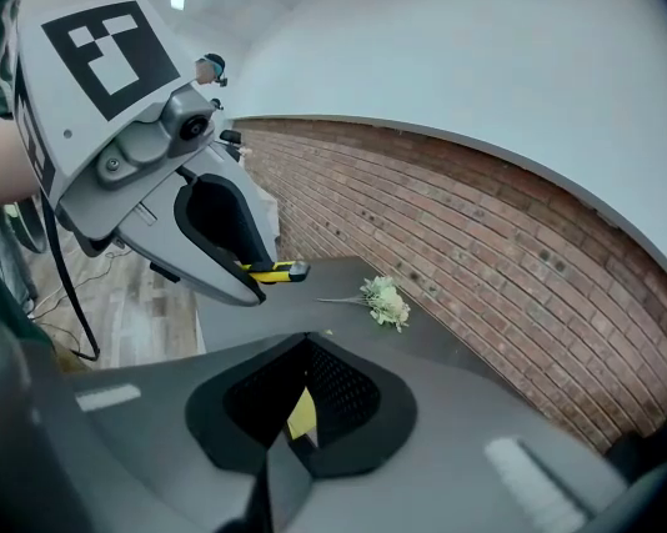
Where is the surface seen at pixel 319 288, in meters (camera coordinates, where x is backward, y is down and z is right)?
(-0.631, 0.075, -0.047)

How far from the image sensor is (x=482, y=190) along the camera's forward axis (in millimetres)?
596

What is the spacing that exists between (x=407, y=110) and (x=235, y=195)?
857 millimetres

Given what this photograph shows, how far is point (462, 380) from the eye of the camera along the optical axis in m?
0.51

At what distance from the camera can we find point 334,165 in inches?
42.69

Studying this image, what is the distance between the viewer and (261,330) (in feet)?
1.34

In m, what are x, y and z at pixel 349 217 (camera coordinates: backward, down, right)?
(-1.045, -0.272, 0.091)

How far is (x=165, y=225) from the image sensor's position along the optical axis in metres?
0.09

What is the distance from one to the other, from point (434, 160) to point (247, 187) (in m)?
0.85

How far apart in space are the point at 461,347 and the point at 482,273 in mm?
286

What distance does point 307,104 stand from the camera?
1.02 meters

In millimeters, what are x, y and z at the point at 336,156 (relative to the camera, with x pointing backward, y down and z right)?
(-1066, -682, 31)

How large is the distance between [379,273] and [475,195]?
534 mm

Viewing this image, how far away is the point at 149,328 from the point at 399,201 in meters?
1.52

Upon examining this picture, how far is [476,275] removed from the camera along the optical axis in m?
0.65

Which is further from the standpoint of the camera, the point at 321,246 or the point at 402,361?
the point at 321,246

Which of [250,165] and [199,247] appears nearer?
[199,247]

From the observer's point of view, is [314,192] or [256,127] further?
[256,127]

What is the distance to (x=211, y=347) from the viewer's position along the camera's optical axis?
316mm

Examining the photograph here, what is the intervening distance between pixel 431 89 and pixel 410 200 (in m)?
0.48

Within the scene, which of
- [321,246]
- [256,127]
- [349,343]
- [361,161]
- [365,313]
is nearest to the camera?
[349,343]

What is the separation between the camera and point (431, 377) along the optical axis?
0.48 m

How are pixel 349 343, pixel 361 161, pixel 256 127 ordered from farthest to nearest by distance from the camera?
pixel 256 127 > pixel 361 161 > pixel 349 343
